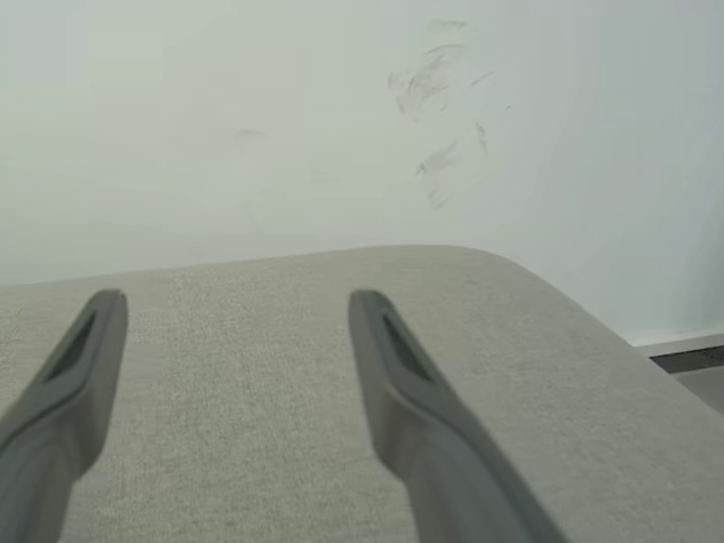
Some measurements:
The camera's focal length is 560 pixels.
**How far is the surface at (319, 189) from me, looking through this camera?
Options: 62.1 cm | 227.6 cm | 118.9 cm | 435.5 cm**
62.1 cm

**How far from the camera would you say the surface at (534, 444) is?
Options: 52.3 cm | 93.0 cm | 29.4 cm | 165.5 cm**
29.4 cm

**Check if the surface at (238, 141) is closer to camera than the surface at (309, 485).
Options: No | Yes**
No

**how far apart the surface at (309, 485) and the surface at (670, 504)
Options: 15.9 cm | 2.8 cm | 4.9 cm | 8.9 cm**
15.9 cm

